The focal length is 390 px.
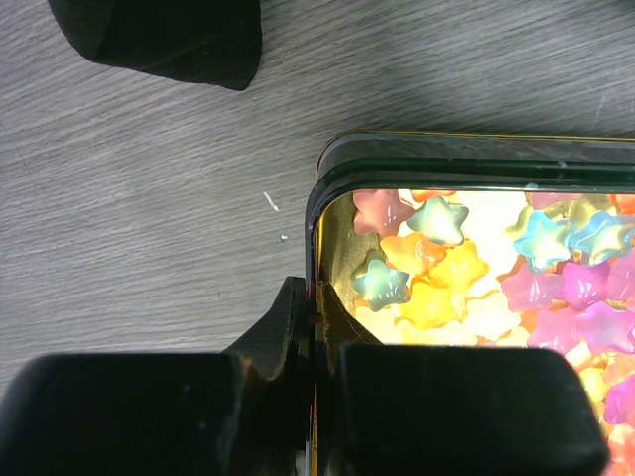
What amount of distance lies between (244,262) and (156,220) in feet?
0.164

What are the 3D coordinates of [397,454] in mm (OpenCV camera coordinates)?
(6, 16, 29)

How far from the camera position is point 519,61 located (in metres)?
0.144

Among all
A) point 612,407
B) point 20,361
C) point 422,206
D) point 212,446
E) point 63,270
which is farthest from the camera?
point 20,361

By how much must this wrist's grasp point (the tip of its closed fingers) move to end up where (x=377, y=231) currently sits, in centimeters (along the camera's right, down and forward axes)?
(2.4, -2.1, -1.0)

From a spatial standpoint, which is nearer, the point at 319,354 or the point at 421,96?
the point at 319,354

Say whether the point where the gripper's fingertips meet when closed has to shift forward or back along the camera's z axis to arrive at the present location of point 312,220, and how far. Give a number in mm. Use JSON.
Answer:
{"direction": "back", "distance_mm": 36}

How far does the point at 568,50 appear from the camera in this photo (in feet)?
0.458

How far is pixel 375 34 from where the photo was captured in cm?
15.0

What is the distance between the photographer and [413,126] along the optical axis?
159 millimetres

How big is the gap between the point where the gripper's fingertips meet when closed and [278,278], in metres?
0.049

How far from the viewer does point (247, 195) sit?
0.601 feet

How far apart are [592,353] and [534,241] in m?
0.057

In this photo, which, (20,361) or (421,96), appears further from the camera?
(20,361)

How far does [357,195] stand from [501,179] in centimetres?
4.8

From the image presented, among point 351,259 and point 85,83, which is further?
point 85,83

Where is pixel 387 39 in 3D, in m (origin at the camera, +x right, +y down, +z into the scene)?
(0.027, -0.078, 0.150)

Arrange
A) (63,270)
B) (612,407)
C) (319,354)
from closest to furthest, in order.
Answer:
1. (319,354)
2. (612,407)
3. (63,270)

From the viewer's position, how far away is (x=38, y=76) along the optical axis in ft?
0.600

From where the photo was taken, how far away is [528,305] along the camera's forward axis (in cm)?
14.7

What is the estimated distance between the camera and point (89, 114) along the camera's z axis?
18.4 cm

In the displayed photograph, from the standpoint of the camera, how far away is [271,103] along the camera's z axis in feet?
0.546

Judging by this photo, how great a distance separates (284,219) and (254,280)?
37 millimetres

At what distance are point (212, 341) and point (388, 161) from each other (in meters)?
0.156

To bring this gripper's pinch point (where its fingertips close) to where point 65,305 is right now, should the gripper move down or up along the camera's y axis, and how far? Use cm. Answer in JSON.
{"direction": "down", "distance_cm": 2.1}

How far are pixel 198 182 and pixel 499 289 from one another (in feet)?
0.456

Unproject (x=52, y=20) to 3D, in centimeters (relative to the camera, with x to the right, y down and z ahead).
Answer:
(-11.9, -9.8, 17.3)
